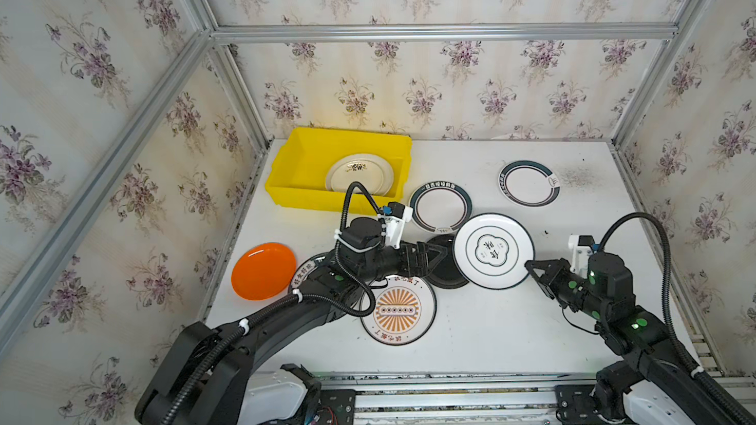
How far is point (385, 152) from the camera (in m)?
1.160
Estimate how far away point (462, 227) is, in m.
0.856
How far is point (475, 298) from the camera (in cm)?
89.8
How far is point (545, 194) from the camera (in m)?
1.096
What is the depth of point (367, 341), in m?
0.825
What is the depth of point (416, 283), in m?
0.909
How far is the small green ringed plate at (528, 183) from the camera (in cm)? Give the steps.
Edges: (497, 183), (560, 183)
Real size ≈ 18.7 cm
Size in pixels = 560 - 497 = 63 px
Focal length ≈ 380 px
Depth = focal length · real size / size in pixels = 380 · 18.7 / 63 = 112.8 cm
